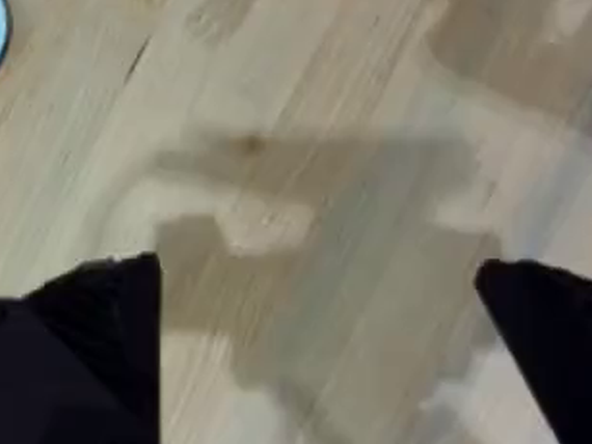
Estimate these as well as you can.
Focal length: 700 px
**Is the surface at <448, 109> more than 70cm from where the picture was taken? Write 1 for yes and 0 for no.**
0

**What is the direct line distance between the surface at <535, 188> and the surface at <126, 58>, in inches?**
9.4in

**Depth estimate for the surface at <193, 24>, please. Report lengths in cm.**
40.8cm

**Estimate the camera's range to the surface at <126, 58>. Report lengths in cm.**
40.6cm

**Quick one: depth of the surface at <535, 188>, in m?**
0.410m

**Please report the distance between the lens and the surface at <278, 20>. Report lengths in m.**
0.409m

